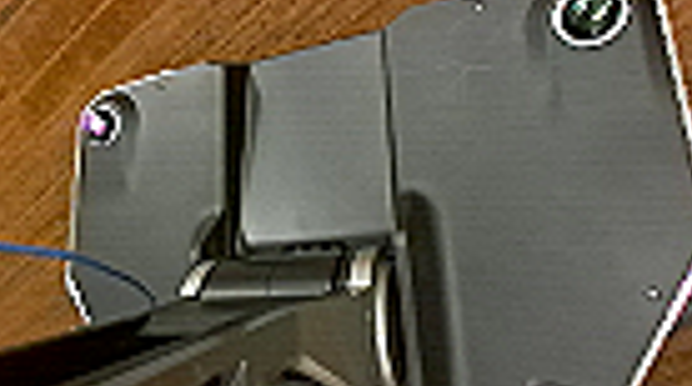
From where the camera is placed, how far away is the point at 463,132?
40.4 centimetres

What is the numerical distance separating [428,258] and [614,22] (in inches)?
9.54

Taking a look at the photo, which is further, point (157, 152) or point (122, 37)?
point (122, 37)

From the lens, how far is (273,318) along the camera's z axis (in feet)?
0.76

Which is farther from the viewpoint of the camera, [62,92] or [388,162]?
[62,92]

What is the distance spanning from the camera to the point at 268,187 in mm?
496

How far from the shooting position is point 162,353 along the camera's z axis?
0.17 meters

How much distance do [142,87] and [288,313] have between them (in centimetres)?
42.2

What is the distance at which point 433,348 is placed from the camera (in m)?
0.37

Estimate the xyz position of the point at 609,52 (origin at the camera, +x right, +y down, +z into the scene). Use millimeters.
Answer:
(212, -114, 379)

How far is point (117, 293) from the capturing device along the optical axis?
1.675 feet

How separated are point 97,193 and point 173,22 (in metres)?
0.44

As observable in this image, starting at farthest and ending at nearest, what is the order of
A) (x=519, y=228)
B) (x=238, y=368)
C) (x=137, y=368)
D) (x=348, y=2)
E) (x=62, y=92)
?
(x=62, y=92), (x=348, y=2), (x=519, y=228), (x=238, y=368), (x=137, y=368)

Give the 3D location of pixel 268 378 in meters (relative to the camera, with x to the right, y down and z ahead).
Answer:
(-0.038, 0.090, 0.216)

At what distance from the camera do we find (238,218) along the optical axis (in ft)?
1.63

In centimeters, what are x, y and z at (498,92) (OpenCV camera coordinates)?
(13.2, -8.7, 40.2)

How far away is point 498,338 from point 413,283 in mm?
77

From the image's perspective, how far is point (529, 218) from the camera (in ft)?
1.25

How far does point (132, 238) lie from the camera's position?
0.52 meters

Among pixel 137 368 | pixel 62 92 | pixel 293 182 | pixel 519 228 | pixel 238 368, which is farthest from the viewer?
pixel 62 92

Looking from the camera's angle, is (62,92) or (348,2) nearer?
(348,2)

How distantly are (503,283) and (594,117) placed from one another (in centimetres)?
15.2
